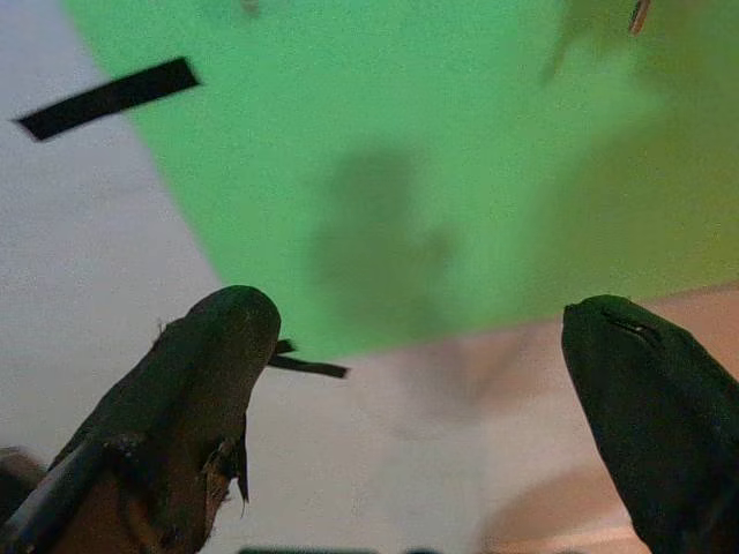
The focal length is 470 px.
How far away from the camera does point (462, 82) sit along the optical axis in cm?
28.0

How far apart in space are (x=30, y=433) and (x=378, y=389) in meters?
0.350

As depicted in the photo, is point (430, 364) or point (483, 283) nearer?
point (483, 283)

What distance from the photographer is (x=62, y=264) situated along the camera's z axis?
1.110 ft

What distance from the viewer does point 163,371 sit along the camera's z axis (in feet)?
0.225

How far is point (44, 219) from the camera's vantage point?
31.3 cm

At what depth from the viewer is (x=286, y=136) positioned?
291 millimetres

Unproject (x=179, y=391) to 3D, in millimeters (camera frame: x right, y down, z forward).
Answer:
(-27, 16, 65)

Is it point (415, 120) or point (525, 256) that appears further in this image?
point (525, 256)

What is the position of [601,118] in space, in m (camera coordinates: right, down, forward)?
(0.147, -0.104, 0.299)

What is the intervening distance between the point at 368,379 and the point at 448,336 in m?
0.089

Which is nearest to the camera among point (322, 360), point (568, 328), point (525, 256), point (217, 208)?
point (568, 328)

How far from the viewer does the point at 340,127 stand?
0.291 metres

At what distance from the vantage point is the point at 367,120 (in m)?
0.289

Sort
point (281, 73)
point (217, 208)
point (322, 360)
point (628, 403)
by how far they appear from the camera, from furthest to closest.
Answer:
point (322, 360)
point (217, 208)
point (281, 73)
point (628, 403)

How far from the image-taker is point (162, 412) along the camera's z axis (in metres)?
0.062

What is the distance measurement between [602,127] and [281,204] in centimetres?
21.9

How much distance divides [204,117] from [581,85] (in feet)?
0.756

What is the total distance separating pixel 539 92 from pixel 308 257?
0.633 feet

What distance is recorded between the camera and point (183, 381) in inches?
2.63

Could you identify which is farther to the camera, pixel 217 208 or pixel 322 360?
pixel 322 360

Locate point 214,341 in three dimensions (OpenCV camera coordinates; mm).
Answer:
(-26, 10, 76)

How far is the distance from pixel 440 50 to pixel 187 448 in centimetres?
26.2
